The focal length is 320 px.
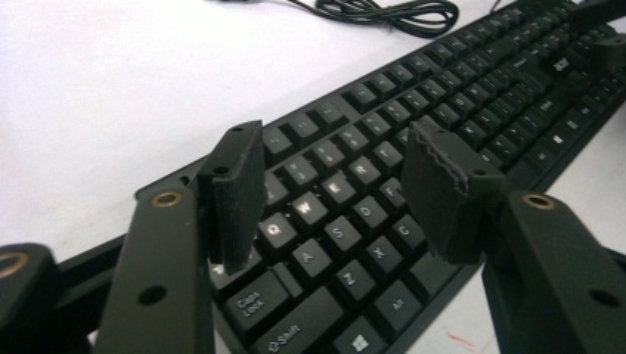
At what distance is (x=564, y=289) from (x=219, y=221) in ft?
0.235

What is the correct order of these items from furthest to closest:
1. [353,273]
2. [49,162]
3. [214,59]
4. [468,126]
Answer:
[214,59] > [468,126] > [49,162] > [353,273]

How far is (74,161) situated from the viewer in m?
0.167

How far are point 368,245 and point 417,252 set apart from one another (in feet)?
0.083

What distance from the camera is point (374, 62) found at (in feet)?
0.830

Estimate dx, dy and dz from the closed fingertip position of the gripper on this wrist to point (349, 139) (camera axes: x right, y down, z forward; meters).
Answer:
(0.015, -0.016, 0.070)

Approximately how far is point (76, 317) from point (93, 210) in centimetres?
10.9

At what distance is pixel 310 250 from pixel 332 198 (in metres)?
0.029

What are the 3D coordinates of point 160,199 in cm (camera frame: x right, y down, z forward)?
(-3.7, 0.6, 7.8)

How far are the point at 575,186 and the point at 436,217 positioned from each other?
0.624 feet

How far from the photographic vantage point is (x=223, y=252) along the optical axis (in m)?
0.085

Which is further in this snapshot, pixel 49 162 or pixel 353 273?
pixel 49 162

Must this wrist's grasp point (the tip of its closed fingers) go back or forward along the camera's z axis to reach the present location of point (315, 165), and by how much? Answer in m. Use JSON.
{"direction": "forward", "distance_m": 0.062}

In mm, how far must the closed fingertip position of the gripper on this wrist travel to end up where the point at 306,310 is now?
63

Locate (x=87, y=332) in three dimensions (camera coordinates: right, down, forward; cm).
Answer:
(-4.8, 3.3, 6.7)

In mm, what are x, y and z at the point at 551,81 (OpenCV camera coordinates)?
(181, -72, 241)

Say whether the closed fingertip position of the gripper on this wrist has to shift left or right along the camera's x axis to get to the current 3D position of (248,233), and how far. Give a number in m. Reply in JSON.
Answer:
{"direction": "left", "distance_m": 0.023}

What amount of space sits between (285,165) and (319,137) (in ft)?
0.099

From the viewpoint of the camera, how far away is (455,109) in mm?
208

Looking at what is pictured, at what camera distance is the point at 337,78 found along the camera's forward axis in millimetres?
235

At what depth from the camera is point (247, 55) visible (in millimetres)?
232

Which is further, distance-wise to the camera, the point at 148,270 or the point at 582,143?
the point at 582,143

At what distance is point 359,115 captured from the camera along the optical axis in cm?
19.3

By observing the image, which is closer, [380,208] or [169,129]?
[380,208]

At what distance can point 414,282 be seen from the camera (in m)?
0.145

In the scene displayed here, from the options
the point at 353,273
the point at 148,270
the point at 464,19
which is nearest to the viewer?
the point at 148,270

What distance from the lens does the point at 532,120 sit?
0.703ft
